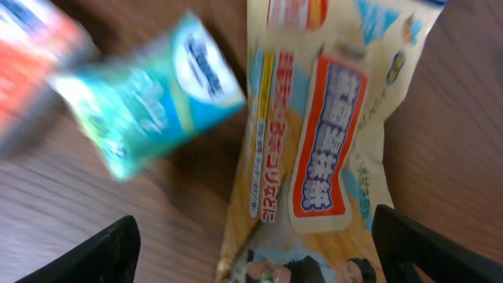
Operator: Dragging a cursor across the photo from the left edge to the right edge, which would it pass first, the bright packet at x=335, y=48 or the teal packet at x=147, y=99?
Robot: the teal packet
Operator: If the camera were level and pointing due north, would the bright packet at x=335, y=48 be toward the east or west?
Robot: east
